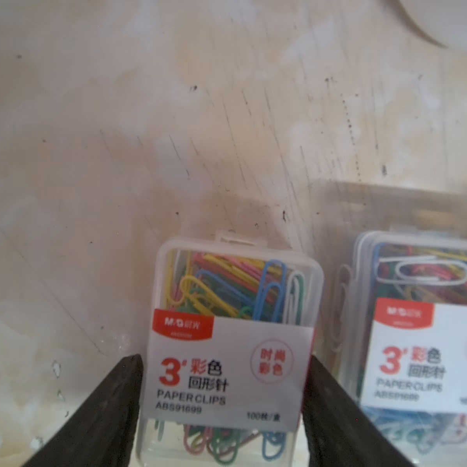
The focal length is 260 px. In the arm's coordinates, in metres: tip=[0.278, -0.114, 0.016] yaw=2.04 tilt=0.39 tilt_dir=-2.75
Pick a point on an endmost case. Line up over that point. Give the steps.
Endmost case: at (232, 323)
Going straight down, the gripper lands at: (214, 373)
Offset right in the picture ≈ 0.004 m
Offset up in the picture ≈ 0.026 m
Picture right, in the arm's axes = (cos(yaw), sin(yaw)) = (cos(2.04), sin(2.04)) = (-0.452, 0.892)
Picture up, in the arm's axes = (-sin(yaw), cos(yaw)) = (-0.892, -0.452)
Move = offset right * picture right + offset up * picture up = 0.004 * (-0.452, 0.892) + 0.026 * (-0.892, -0.452) = (-0.025, -0.008) m
Goal = tip + move = (0.278, -0.114) + (-0.025, -0.008) = (0.253, -0.122) m
Distance to move = sqrt((-0.025)^2 + (-0.008)^2) = 0.026 m
Lined up already (within 0.02 m)? 0.026 >= 0.02, so no
